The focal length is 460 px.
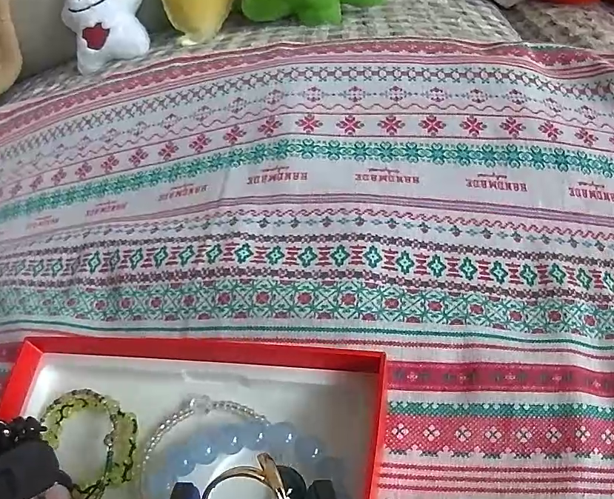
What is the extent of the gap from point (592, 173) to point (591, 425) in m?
0.173

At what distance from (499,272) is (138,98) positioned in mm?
329

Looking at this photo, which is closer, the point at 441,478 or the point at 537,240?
the point at 441,478

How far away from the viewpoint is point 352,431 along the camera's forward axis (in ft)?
0.508

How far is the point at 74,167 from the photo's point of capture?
368 millimetres

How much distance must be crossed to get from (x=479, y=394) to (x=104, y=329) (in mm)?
212

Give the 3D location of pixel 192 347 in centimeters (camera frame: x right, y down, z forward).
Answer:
(-4.7, 3.9, 17.9)

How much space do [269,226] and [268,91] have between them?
131 mm

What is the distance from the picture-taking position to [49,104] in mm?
420

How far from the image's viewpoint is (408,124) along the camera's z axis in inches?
12.11

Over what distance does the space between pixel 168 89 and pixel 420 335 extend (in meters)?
0.303

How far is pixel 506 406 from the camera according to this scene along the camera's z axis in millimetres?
185

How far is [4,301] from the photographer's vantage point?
0.270 metres

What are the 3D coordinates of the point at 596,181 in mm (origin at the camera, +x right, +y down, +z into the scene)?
(191, -59, 261)

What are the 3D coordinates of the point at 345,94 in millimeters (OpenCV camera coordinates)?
(30, -118, 330)

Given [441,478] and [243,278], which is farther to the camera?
[243,278]

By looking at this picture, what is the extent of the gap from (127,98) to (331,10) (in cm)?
25.7

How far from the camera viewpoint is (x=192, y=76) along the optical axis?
37.9cm

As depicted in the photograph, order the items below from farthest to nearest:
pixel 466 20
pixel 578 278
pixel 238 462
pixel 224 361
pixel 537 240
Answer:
pixel 466 20
pixel 537 240
pixel 578 278
pixel 224 361
pixel 238 462

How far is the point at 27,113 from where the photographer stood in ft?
1.388

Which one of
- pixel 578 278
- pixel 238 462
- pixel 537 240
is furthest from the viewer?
pixel 537 240

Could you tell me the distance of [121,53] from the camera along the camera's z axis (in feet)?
1.717

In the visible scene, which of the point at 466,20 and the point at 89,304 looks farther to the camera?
the point at 466,20
